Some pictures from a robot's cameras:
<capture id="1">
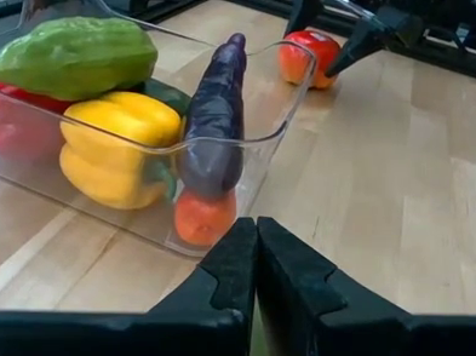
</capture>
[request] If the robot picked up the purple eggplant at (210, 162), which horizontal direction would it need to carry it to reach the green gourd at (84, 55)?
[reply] left
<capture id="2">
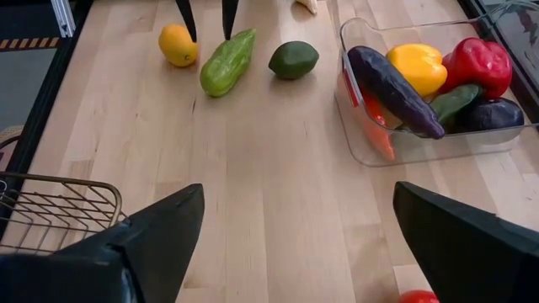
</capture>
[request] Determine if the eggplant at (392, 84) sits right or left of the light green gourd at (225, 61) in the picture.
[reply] right
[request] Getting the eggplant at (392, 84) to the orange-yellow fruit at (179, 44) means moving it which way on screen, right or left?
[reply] left
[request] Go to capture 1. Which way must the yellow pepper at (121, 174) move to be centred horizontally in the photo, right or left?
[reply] right
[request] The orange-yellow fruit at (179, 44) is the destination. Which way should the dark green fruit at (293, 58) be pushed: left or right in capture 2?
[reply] left
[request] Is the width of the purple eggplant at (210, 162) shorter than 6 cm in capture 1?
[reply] yes
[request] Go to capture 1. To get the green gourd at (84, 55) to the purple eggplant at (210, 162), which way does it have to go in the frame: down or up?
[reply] down
